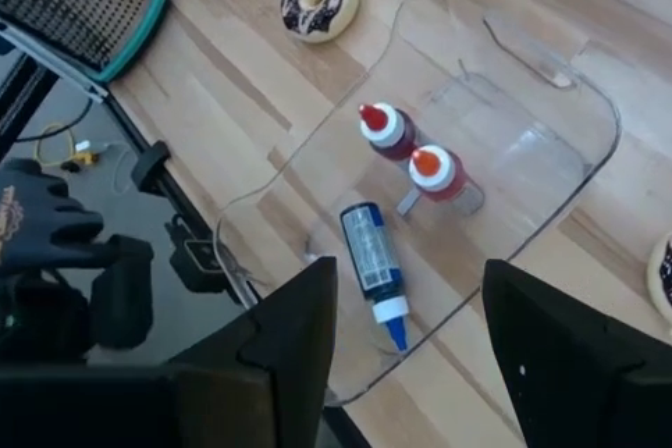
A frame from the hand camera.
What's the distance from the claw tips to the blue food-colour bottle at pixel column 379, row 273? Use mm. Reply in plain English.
From the fingertips, the distance to the blue food-colour bottle at pixel column 379, row 273 comes to 250 mm.

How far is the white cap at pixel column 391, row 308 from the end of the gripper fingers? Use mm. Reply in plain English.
The straight-line distance between the gripper tips and the white cap at pixel column 391, row 308 is 253 mm.

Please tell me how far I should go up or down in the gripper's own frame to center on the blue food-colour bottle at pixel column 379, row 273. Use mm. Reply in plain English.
The up/down move of the end effector in its own frame that lines it up with the blue food-colour bottle at pixel column 379, row 273 is 123 mm down.

